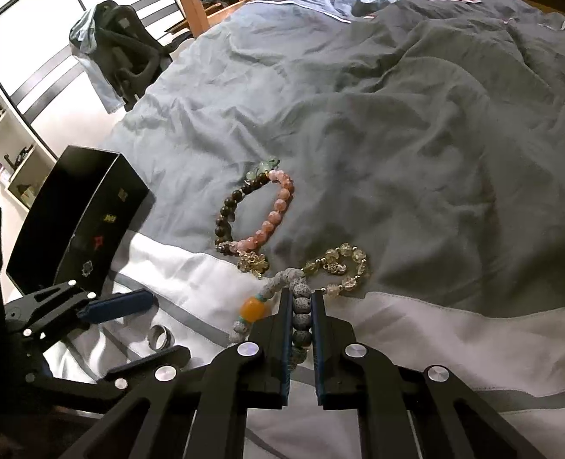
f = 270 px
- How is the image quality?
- The scene is fairly evenly lit and mostly clear, though fine details look a little soft.
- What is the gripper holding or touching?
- A grey beaded bracelet
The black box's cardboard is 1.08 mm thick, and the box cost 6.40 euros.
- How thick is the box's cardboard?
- The box's cardboard is 1.08 mm thick.
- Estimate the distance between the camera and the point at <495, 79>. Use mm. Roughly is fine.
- 136 mm
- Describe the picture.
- A black gripper reaches over grey and white striped bedding where beaded bracelets, a ring and an open black box are lying.
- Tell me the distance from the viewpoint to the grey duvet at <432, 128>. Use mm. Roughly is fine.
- 147 mm
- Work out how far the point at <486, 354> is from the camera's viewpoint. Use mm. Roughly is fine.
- 79 mm
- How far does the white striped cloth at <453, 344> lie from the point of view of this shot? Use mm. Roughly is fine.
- 87 mm
